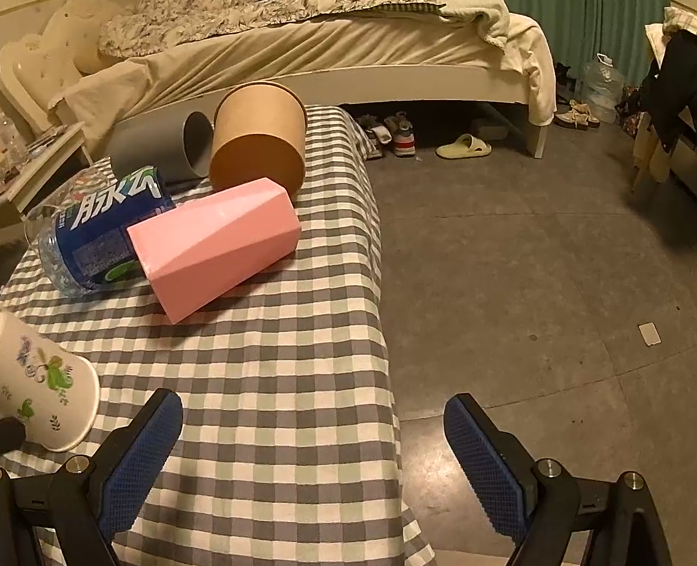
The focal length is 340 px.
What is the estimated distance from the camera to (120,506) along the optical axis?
5.5 centimetres

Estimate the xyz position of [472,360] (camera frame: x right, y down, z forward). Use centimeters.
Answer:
(28.4, 17.2, 73.2)

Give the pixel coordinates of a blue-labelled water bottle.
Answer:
(103, 229)

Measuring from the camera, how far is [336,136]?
35.1cm

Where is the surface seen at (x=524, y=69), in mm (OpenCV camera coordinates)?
(677, -797, 986)

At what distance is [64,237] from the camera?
0.18 metres

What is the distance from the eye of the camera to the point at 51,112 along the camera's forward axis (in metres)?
0.89

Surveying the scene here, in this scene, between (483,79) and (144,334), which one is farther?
(483,79)

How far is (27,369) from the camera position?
117 millimetres

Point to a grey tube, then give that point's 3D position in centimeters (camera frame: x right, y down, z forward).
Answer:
(165, 141), at (-16.8, -13.6, 27.1)

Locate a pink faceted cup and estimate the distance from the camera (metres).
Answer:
[214, 245], 0.178 metres

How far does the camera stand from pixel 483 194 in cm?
112.4

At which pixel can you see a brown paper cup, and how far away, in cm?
(259,141), 22.2 cm

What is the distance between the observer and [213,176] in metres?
0.23

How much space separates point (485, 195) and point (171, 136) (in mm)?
1085

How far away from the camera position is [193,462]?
0.14 metres

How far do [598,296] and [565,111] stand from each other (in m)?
1.44

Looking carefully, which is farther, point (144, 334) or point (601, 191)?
point (601, 191)

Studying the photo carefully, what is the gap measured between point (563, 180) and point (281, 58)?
3.857 feet

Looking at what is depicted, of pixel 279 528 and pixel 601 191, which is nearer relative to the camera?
pixel 279 528

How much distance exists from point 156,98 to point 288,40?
0.52 m
